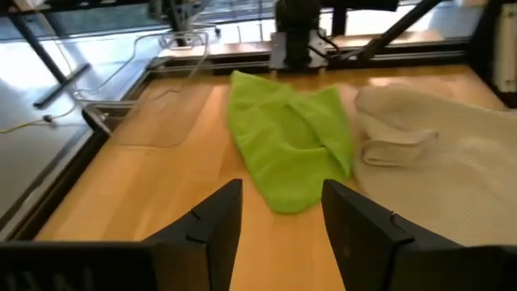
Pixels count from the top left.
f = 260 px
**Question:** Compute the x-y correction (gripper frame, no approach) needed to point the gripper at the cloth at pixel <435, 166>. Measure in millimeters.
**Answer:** In the gripper frame, pointing the fingers straight at the cloth at pixel <435, 166> calls for a shift of 240 millimetres right and 96 millimetres down.

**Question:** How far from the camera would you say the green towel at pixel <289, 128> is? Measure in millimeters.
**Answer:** It's about 446 millimetres away.

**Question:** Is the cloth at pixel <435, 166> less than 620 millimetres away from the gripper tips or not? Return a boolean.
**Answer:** true

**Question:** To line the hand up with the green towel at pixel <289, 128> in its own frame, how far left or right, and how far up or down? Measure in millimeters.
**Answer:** Move the gripper 38 millimetres right and 65 millimetres down.

